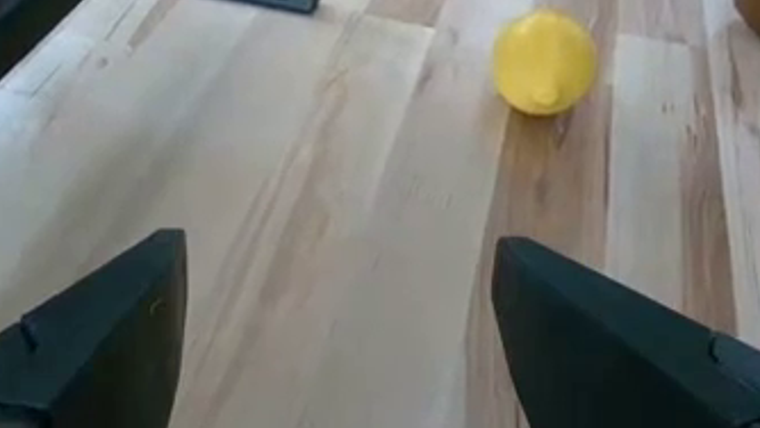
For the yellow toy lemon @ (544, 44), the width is 1.6 inches.
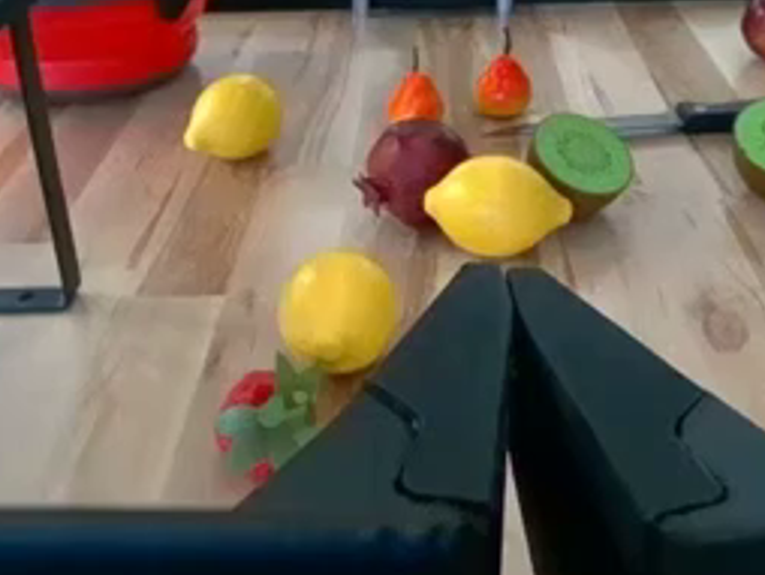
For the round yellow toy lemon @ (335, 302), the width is 1.6 inches.
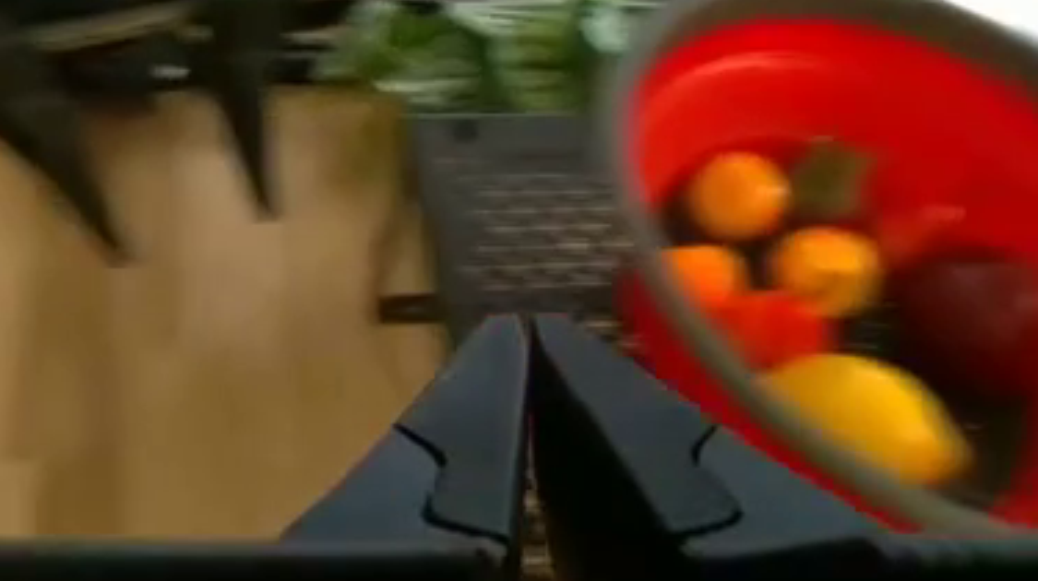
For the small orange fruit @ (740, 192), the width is 1.4 inches.
